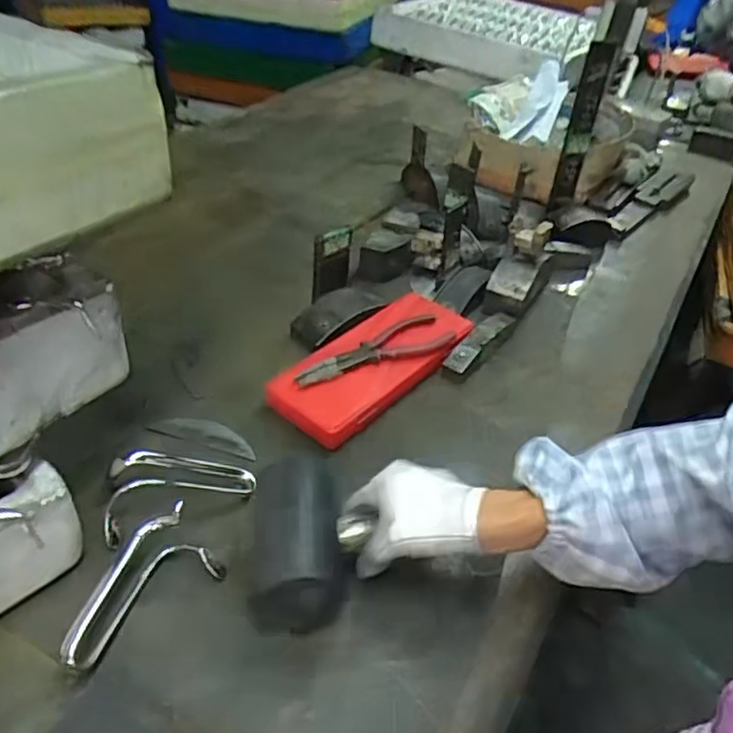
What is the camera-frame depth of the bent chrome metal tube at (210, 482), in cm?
52.8
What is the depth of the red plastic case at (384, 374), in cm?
69.2
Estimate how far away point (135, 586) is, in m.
0.444
